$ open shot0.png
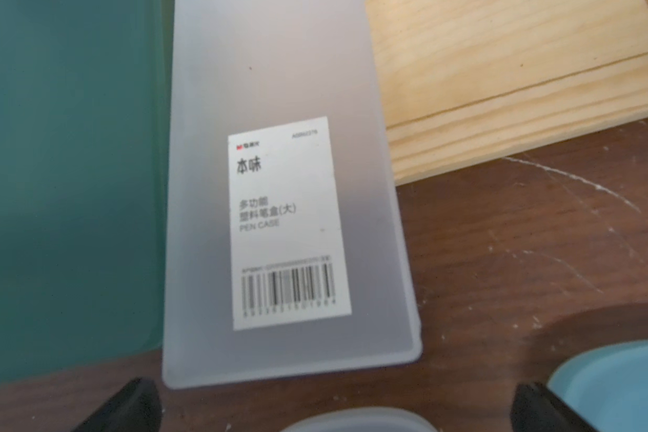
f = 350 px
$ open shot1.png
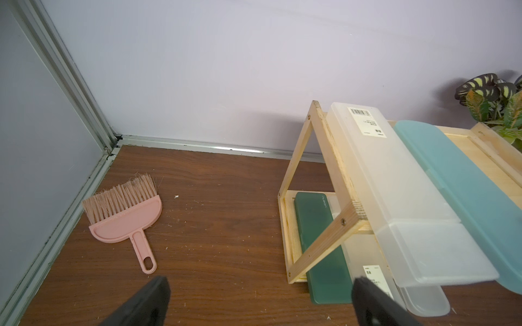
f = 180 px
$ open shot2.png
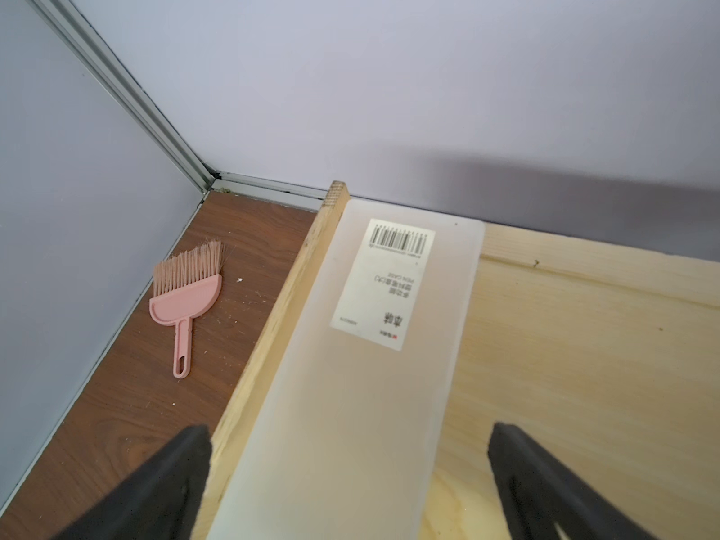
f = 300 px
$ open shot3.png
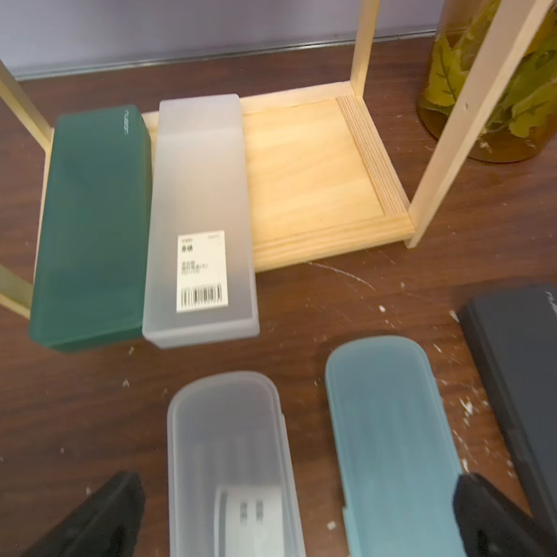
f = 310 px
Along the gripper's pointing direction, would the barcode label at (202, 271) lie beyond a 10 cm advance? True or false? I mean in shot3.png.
true
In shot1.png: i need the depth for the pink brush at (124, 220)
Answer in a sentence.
From the lens, the pink brush at (124, 220) is about 35 cm away.
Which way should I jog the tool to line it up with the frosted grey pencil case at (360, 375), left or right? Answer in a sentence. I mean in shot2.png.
For alignment with the frosted grey pencil case at (360, 375), the direction of travel is right.
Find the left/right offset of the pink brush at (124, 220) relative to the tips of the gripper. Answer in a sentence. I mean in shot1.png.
The horizontal offset in the image from the tool tip to the pink brush at (124, 220) is 26 cm to the left.
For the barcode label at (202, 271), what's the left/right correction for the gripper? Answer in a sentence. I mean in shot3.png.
To be in line with the barcode label at (202, 271), the fingertips should slide 6 cm to the left.
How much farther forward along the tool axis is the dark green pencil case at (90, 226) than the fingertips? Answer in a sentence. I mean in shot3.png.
Moving straight along its axis, the tool tip reaches the level of the dark green pencil case at (90, 226) after 16 cm.
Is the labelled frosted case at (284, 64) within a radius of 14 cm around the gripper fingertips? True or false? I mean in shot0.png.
true
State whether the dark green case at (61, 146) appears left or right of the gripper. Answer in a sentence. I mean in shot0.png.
Relative to the gripper, the dark green case at (61, 146) is on the left.
